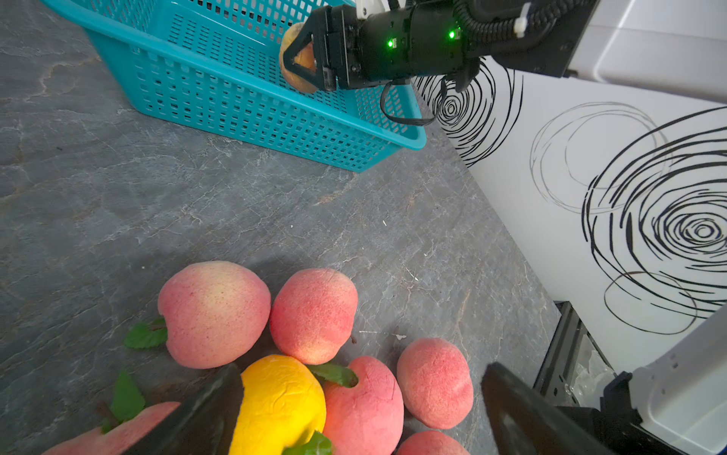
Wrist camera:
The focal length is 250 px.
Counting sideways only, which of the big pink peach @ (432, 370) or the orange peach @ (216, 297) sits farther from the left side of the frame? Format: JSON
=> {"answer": "the big pink peach"}
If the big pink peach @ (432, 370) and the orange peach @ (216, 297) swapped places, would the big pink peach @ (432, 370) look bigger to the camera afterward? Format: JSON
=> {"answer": "yes"}
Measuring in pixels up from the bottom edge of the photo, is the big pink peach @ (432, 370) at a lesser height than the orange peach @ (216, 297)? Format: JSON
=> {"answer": "yes"}
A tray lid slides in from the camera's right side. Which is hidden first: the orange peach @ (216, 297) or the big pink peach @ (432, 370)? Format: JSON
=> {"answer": "the big pink peach"}
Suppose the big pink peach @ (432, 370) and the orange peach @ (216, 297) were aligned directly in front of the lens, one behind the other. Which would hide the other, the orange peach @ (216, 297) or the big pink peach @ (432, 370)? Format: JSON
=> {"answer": "the orange peach"}
